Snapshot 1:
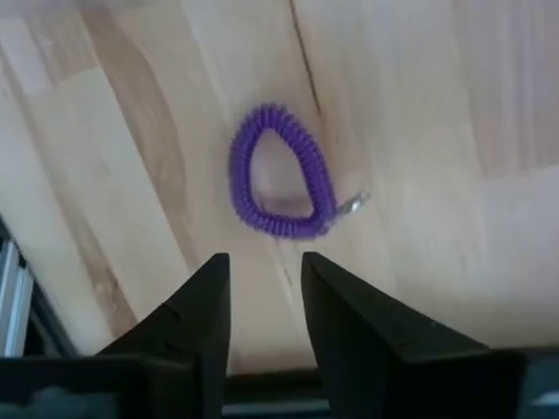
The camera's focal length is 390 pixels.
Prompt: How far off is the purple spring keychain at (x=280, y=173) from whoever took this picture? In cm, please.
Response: 16.7 centimetres

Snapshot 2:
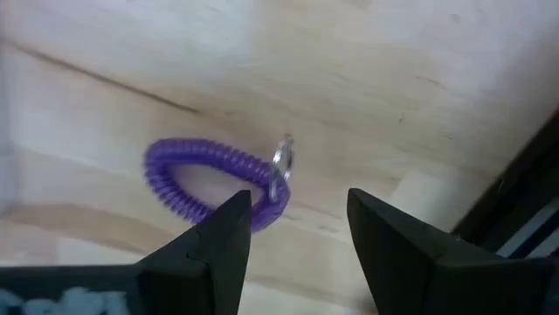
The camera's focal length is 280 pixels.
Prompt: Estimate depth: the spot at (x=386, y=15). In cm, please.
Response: 8.7 centimetres

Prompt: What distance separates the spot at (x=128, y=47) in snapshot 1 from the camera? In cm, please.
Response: 15.4 centimetres

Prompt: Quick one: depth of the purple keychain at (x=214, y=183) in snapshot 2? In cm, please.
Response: 11.7 centimetres

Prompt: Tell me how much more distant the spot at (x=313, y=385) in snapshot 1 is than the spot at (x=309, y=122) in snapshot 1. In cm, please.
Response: 5.1 centimetres

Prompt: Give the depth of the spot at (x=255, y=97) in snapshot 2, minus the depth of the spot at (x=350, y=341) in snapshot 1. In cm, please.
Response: 2.3 centimetres

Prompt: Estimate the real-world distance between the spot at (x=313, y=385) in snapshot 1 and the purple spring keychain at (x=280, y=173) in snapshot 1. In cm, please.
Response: 11.6 centimetres

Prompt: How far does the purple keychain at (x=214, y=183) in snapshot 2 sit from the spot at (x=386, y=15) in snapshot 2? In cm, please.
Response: 8.6 centimetres

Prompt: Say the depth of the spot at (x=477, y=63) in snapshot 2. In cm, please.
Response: 9.5 centimetres

